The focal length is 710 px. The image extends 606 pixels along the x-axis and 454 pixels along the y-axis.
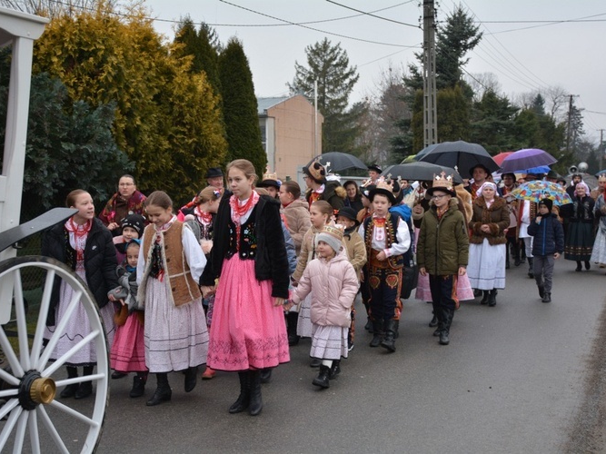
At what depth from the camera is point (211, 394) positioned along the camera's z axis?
654 centimetres

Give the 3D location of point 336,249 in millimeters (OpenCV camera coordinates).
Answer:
(327, 216, 6951)

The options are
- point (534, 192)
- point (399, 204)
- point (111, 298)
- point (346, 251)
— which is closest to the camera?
point (111, 298)

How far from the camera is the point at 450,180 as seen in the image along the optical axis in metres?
9.16

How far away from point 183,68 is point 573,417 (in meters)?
9.51

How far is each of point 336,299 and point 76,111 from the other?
4618 millimetres

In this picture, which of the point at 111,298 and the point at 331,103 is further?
the point at 331,103

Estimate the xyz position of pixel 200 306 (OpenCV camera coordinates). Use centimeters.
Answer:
(-92, 71, 637)

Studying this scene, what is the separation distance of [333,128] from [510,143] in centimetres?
2541

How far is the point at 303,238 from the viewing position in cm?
805

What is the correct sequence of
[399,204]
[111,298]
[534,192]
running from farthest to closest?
[534,192] > [399,204] > [111,298]

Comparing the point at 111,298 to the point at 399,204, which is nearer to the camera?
the point at 111,298

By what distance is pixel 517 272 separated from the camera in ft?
48.4

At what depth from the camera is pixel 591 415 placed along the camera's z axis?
5.90 metres

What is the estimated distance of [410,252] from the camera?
9069 mm

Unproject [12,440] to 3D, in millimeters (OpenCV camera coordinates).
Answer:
(-2170, 1597, 5326)

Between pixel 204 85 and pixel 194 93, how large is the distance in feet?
2.34

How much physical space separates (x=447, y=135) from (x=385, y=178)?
25.4 meters

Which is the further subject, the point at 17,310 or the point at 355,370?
the point at 355,370

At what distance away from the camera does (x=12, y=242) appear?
3.61 meters

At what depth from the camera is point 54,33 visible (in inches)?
389

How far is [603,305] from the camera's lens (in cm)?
1094

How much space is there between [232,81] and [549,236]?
13939mm
